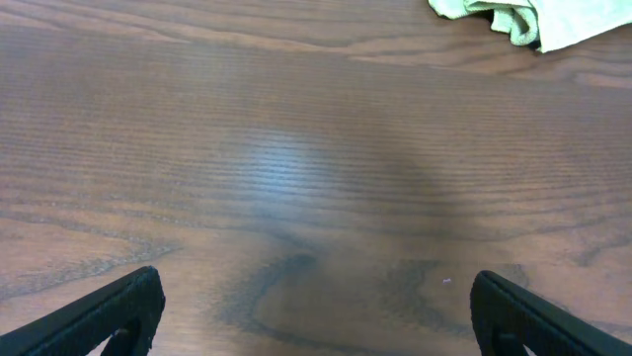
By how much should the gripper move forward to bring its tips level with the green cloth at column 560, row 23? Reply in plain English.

Looking down the gripper's axis, the fingertips are behind the green cloth at column 560, row 23 by 10.8 in.

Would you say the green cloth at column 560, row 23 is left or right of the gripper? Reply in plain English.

Measured against the claw, the green cloth at column 560, row 23 lies right.

